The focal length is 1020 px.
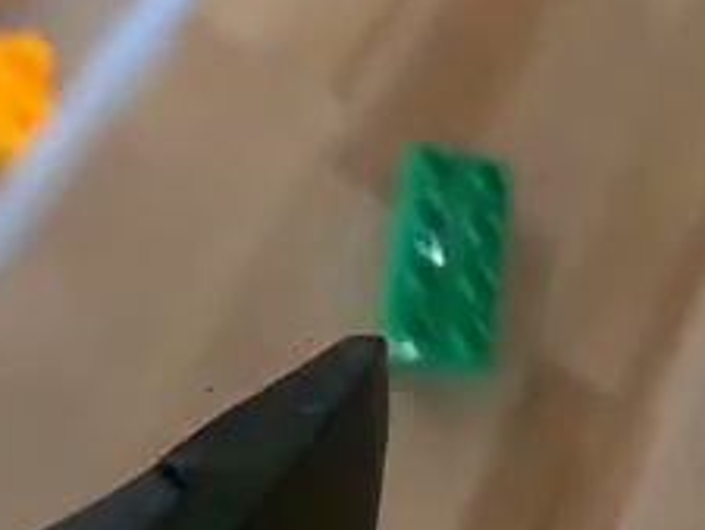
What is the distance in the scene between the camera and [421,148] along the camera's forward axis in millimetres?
296

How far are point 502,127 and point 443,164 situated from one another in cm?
3.8

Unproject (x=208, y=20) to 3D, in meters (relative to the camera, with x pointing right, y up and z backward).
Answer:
(-0.042, 0.074, -0.315)

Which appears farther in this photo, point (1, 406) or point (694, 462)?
point (694, 462)

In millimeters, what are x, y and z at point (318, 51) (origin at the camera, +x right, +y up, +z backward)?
(-10, 66, -319)

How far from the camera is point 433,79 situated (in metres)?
0.32

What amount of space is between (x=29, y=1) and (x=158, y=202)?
0.07 m

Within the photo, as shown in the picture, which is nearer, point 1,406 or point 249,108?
point 1,406

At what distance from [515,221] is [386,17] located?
7.8 centimetres

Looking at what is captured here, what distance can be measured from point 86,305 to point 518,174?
13.3cm

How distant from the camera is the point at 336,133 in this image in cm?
31.3

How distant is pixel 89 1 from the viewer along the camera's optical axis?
30.9cm

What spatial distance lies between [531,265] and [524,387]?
0.125 ft

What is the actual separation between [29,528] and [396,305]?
0.11m

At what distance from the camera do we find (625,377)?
1.008 ft

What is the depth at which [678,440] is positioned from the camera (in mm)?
305

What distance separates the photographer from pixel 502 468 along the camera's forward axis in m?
0.29

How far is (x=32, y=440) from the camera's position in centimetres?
27.6

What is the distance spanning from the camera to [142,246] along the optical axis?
11.56 inches

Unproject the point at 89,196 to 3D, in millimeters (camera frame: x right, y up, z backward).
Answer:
(-71, 20, -295)
